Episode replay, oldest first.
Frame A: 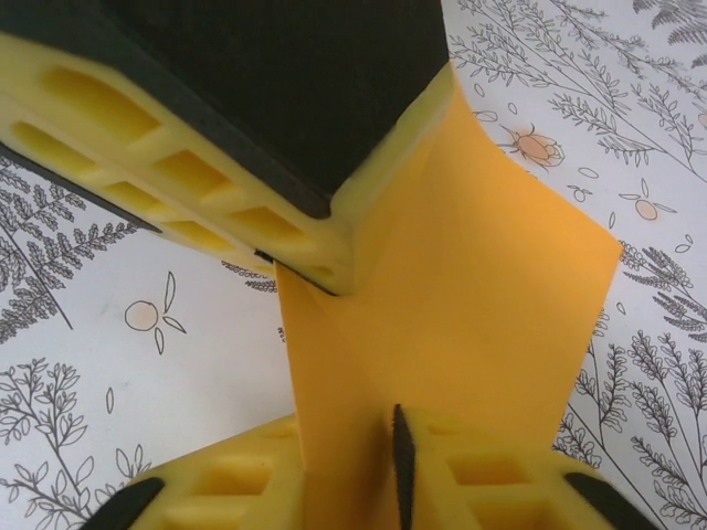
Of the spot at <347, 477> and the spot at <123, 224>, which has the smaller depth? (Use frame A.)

the spot at <347, 477>

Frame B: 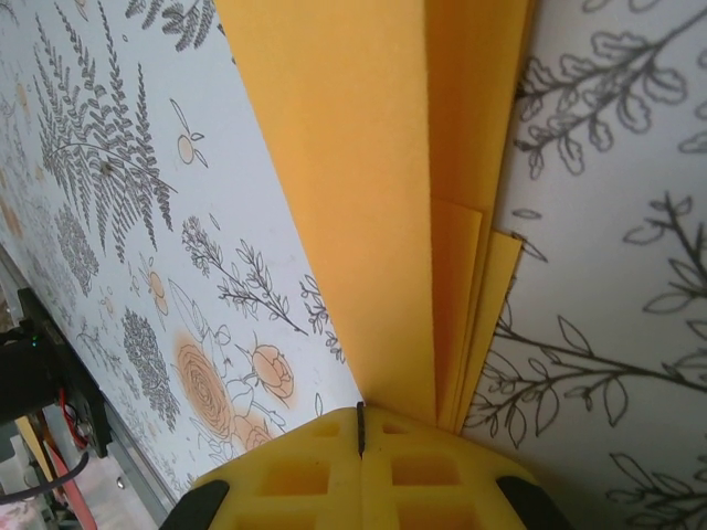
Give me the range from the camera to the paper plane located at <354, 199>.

7.2 cm

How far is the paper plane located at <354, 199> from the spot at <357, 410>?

4.3 cm

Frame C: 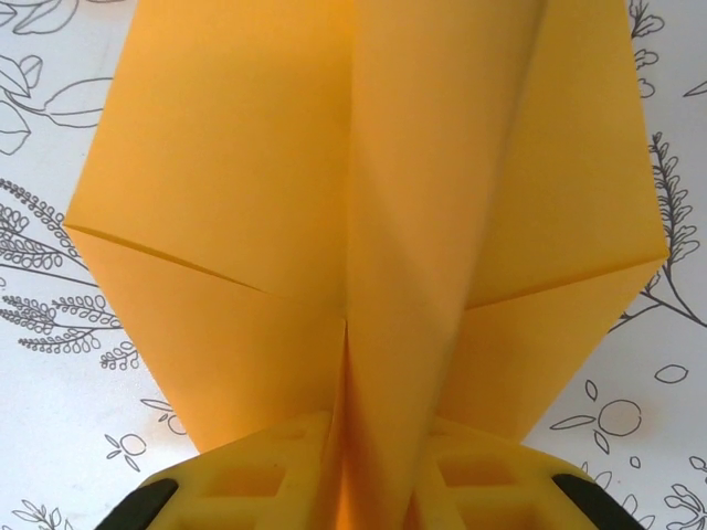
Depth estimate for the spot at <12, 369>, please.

9.6 cm

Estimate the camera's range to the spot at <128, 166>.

7.7 cm

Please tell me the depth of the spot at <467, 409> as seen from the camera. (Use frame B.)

7.3 cm

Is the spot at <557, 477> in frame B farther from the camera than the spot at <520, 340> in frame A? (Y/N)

N

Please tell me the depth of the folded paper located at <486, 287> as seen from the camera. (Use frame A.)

12.8 cm

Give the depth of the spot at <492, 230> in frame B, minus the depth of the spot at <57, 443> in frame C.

-3.9 cm

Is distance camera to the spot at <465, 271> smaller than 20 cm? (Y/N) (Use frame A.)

Y

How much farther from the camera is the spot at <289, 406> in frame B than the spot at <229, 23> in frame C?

4.3 cm

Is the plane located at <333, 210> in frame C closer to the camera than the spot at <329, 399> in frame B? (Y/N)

Y

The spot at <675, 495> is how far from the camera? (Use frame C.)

9.5 cm

